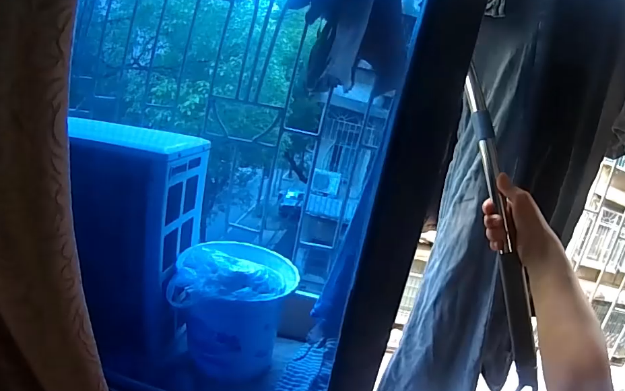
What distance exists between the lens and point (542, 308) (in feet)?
1.29

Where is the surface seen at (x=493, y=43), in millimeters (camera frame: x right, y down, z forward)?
(319, -293, 682)

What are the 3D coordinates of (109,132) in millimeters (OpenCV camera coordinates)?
(-502, -164, 924)

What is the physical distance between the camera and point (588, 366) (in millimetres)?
288

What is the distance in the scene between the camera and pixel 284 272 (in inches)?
38.13

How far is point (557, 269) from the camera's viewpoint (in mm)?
399

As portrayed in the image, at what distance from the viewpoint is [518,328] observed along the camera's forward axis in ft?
1.52

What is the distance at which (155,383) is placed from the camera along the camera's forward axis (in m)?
0.88

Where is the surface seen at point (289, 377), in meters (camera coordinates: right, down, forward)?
(-0.068, 0.432, 0.935)

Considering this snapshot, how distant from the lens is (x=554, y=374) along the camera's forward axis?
32.0 cm

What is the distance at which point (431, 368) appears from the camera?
732mm

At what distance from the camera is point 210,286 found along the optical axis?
0.81 metres
